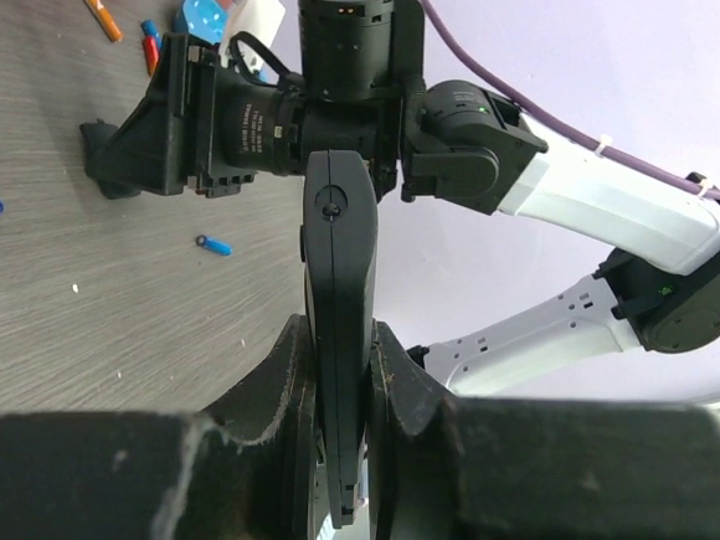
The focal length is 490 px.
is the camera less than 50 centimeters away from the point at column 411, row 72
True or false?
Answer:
true
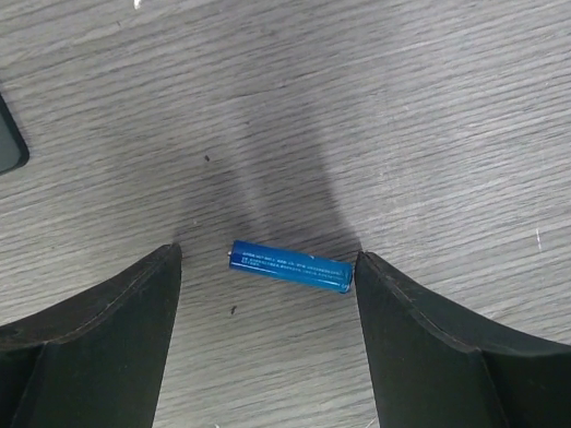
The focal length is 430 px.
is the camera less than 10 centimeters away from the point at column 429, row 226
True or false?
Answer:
false
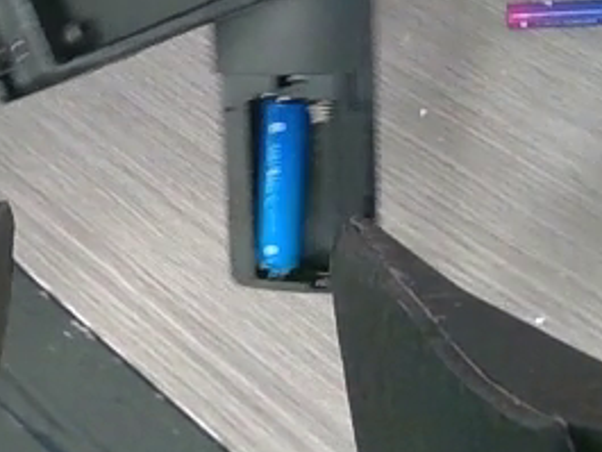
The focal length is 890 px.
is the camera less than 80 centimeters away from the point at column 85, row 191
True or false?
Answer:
true
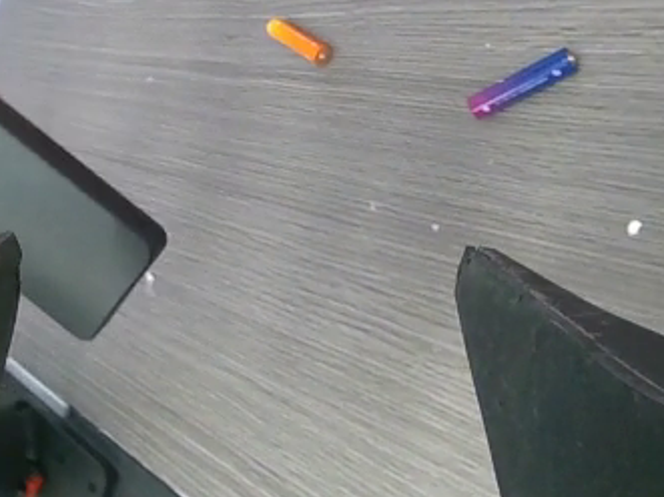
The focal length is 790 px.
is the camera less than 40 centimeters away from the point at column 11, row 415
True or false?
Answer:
false
